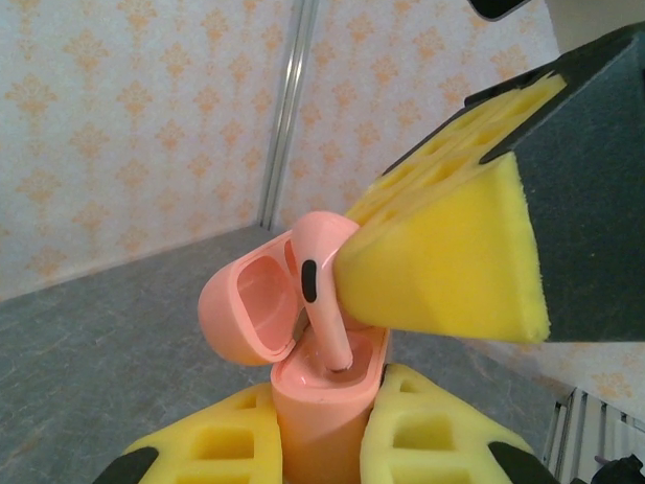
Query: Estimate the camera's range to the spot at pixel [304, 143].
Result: 917 millimeters
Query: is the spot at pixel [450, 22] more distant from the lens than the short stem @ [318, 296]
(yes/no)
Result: yes
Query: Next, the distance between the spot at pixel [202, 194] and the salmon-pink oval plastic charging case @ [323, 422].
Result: 815 millimeters
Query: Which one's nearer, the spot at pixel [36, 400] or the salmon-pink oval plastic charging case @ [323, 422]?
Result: the salmon-pink oval plastic charging case @ [323, 422]
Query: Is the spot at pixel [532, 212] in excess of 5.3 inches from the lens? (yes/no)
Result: no
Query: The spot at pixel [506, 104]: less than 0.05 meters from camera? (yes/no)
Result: no
